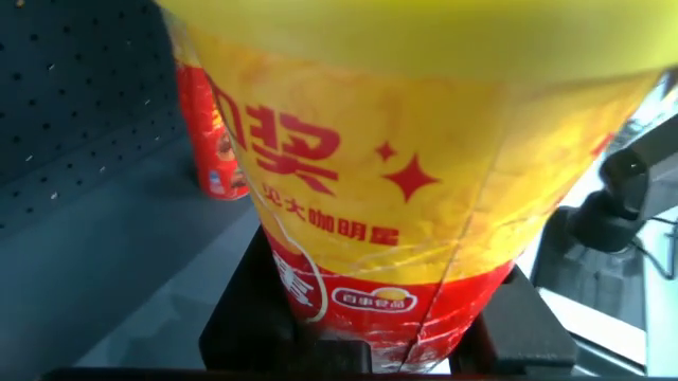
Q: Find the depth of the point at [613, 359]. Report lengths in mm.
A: 413 mm.
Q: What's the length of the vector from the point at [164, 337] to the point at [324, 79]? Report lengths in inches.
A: 12.7 in.
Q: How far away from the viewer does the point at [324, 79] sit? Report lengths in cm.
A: 3.6 cm.
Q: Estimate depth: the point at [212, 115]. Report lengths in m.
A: 0.313 m.
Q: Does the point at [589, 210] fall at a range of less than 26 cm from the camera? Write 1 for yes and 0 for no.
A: 0
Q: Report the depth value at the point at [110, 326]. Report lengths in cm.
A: 29.0 cm.
